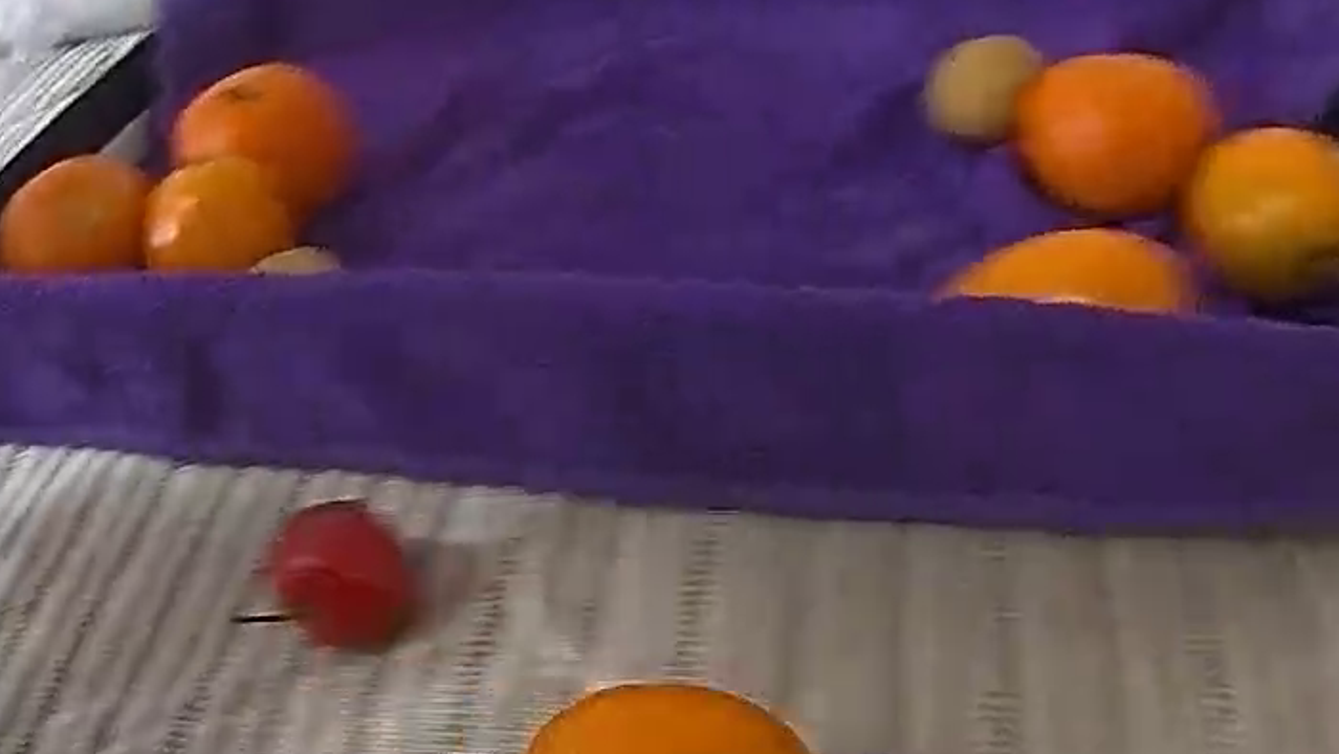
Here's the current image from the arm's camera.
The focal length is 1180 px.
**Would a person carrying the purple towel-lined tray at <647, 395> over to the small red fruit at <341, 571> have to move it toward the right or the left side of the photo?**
Left

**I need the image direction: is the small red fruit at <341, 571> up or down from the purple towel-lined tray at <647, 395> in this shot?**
Down

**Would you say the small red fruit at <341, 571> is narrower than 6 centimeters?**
Yes

